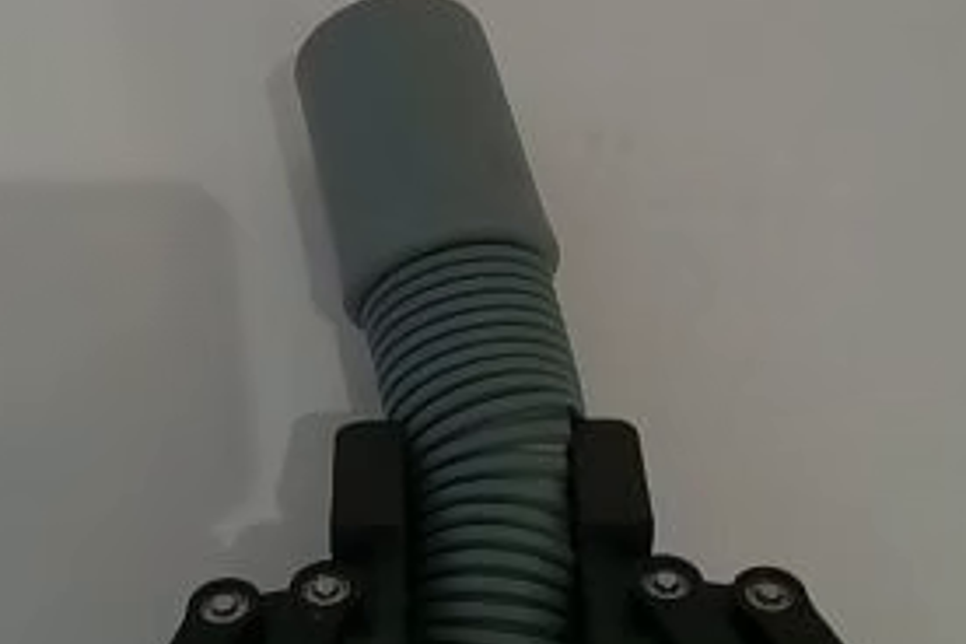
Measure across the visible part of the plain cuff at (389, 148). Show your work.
Actual size: about 2.7 cm
Endpoints: (313, 166), (511, 121)
Size in pixels = sqrt((511 - 313)^2 + (166 - 121)^2) = 203 px
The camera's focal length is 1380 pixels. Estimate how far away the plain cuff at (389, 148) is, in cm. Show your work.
Distance from the camera = focal length * actual size / size in pixels = 1380 * 2.7 / 203 = 18.4 cm
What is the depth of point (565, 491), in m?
0.162
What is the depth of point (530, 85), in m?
0.200
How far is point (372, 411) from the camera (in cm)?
17.5
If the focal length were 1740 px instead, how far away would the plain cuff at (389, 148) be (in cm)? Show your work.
Distance from the camera = focal length * actual size / size in pixels = 1740 * 2.7 / 203 = 23.1 cm
